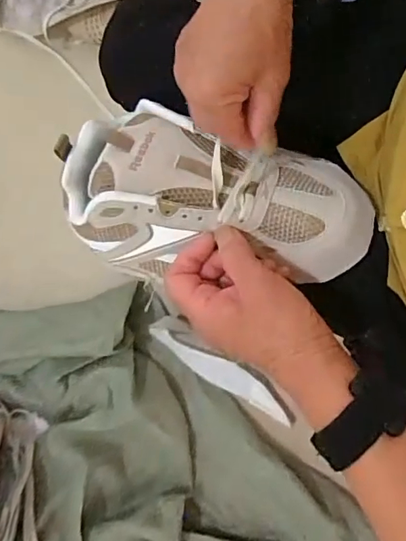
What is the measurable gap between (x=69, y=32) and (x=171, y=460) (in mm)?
674

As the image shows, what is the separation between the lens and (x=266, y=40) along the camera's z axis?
0.798 ft

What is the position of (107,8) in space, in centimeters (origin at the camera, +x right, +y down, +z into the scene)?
(-15.9, -42.8, 69.4)

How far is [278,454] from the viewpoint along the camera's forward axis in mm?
741

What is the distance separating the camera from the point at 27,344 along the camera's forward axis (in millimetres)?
761

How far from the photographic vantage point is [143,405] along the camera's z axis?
74.6cm

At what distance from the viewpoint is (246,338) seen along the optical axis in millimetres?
316

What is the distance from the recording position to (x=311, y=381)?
1.006 ft

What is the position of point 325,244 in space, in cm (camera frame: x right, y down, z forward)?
(8.9, -2.3, 33.5)

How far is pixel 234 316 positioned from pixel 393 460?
116 mm

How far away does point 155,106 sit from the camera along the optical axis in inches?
13.70

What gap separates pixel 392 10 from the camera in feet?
1.125

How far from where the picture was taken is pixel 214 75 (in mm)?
249

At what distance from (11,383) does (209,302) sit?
0.562 meters

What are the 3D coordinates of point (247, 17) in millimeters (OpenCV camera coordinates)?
(24, -143, 233)
